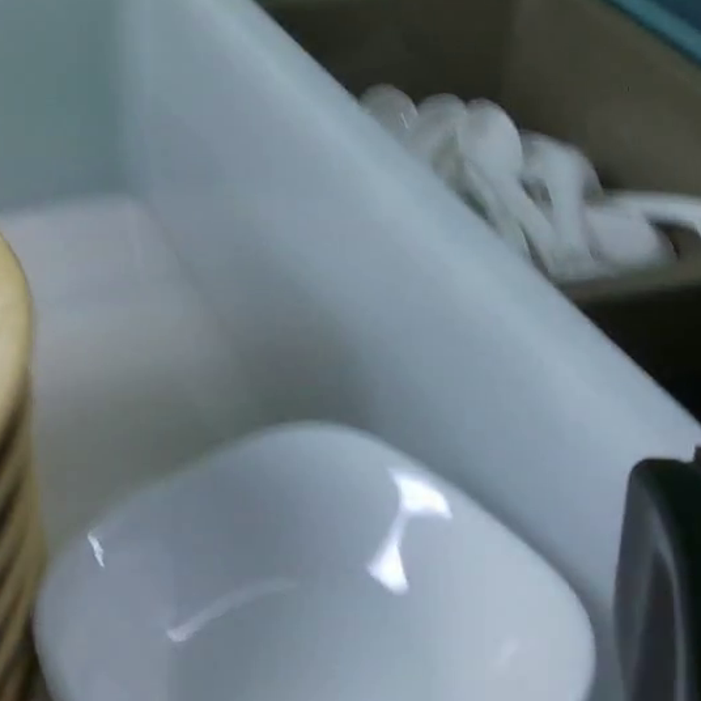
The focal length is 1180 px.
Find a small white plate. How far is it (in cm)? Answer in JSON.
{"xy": [296, 574], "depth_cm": 34.5}
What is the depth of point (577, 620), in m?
0.29
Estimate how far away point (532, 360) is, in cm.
34.3
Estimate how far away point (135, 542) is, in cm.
34.2
